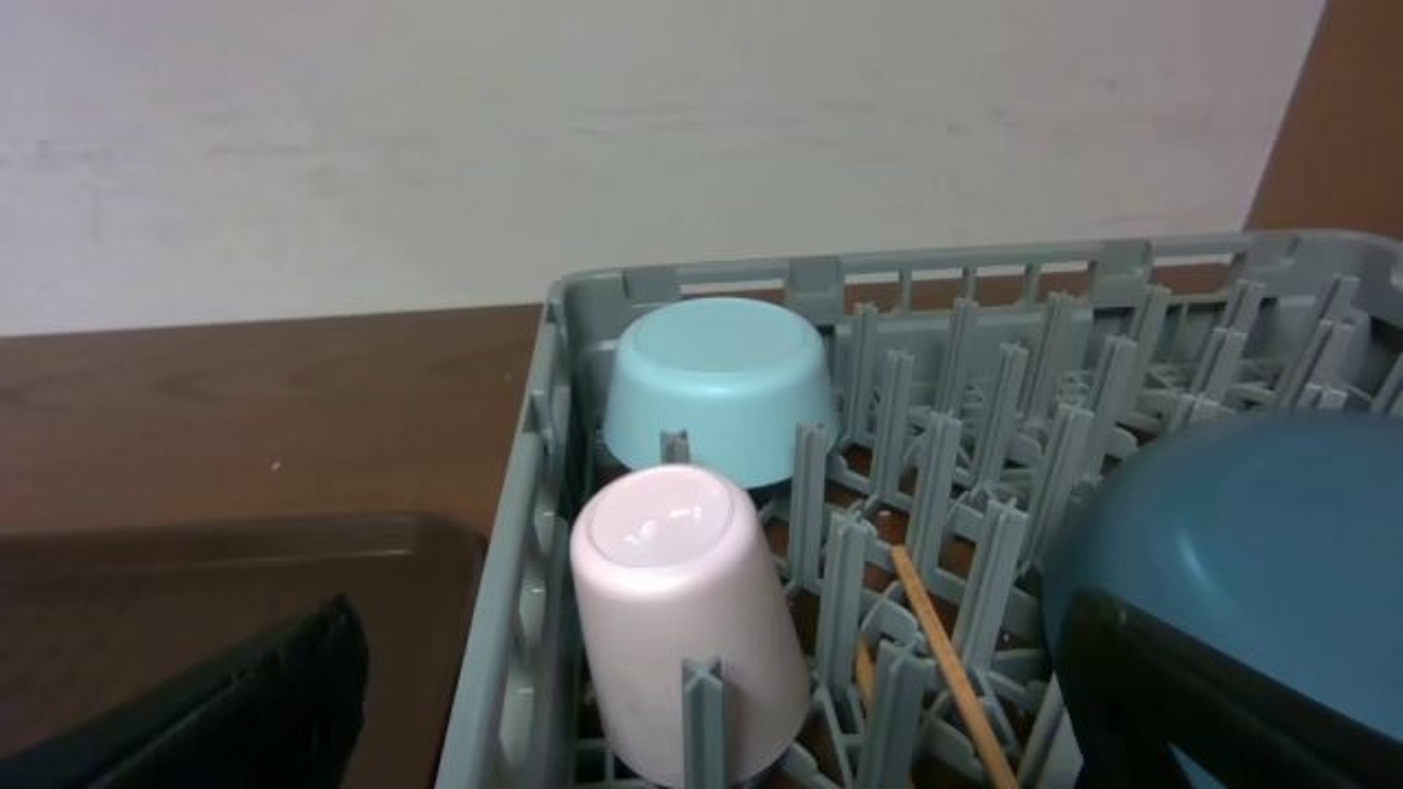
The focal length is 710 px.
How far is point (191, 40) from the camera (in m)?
0.497
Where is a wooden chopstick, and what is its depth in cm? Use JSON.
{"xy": [967, 702], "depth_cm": 25.0}
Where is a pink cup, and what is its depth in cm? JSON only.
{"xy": [680, 592], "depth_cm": 19.2}
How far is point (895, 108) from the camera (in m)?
0.562
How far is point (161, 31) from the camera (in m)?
0.493
